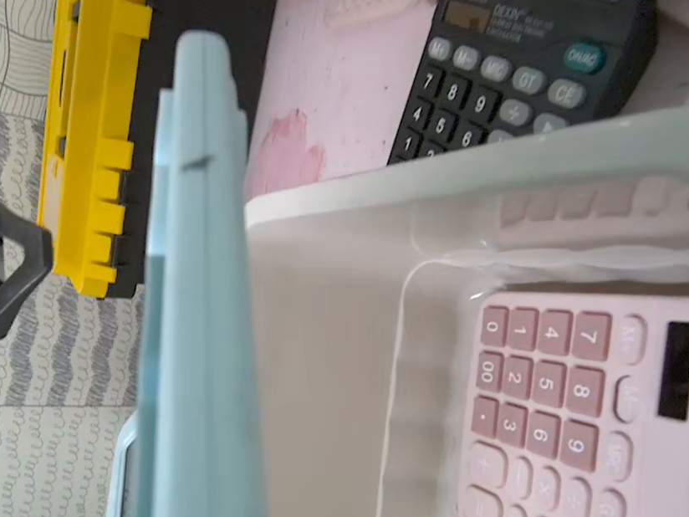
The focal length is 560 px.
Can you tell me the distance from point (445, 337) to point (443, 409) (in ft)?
0.125

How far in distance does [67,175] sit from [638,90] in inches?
15.71

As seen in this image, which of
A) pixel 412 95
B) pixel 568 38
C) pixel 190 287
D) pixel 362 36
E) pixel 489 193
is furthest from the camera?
pixel 362 36

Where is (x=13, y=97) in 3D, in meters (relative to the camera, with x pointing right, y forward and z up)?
(-0.392, 0.615, 0.184)

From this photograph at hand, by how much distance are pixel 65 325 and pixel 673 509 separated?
0.664m

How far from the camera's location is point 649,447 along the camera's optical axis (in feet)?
0.811

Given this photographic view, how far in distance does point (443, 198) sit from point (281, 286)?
0.388 ft

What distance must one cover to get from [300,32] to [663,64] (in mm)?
303

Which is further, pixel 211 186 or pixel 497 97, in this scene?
pixel 497 97

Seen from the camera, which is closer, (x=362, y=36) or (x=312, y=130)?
(x=362, y=36)

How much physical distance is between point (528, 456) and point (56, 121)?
0.487 metres

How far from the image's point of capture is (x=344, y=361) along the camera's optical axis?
1.004 feet

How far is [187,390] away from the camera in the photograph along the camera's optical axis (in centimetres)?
5.0

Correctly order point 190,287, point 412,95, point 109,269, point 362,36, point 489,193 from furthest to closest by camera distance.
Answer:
1. point 109,269
2. point 362,36
3. point 412,95
4. point 489,193
5. point 190,287

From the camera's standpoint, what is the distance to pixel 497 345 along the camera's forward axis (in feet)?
1.016

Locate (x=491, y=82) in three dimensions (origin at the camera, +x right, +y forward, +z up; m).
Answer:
(0.068, 0.331, 0.082)

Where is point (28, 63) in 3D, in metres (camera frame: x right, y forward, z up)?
(-0.373, 0.620, 0.221)

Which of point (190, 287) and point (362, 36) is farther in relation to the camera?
point (362, 36)

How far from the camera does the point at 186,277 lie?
5.9 centimetres

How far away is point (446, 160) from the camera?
18.0cm

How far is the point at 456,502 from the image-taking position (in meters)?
0.319

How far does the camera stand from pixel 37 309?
0.662 metres

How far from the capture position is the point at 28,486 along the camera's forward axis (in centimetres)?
68.8
